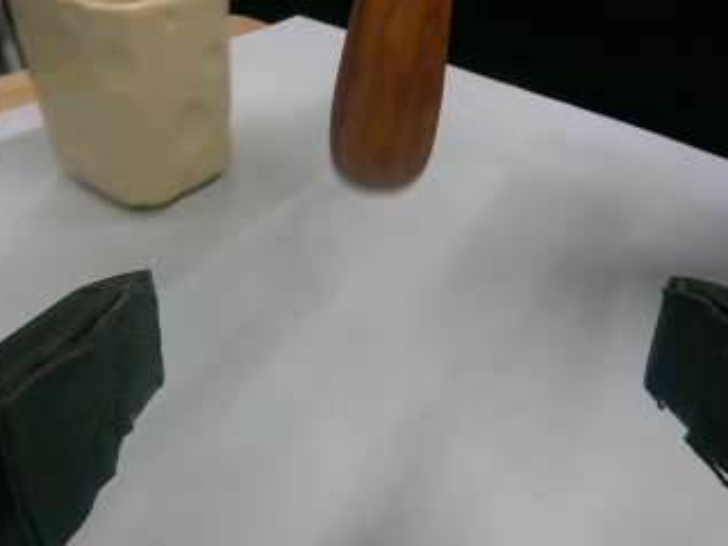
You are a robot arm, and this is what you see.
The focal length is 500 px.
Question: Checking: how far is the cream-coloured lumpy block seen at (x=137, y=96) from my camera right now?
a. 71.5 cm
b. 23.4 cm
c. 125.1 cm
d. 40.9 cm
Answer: b

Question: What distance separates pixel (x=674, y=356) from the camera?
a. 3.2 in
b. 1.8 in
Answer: a

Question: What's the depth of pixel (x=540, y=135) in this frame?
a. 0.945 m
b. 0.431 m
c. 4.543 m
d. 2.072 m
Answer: b

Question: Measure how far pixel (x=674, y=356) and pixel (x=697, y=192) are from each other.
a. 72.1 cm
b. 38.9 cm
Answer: b

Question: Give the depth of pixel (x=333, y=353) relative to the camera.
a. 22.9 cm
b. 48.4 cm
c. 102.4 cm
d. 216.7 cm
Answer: a

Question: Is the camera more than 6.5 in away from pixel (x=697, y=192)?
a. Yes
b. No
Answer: a

